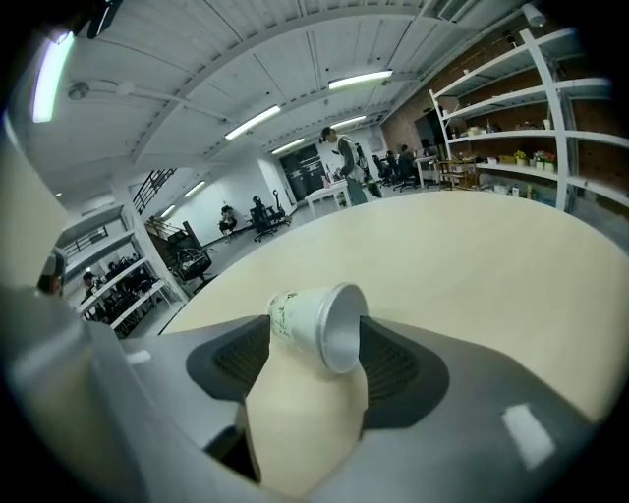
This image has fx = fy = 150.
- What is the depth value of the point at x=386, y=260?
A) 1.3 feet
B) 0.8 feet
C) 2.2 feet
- B
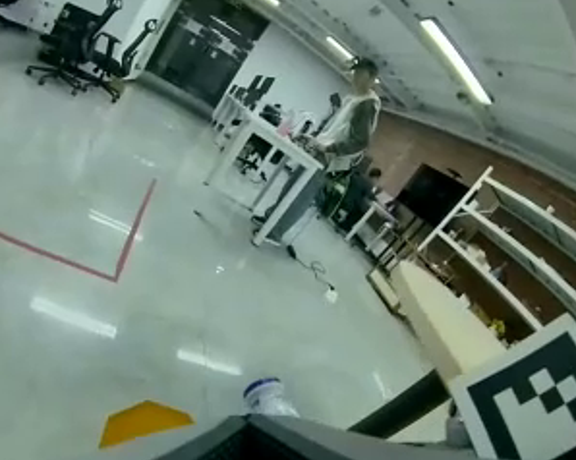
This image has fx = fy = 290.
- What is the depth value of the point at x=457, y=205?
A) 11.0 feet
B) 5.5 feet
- A
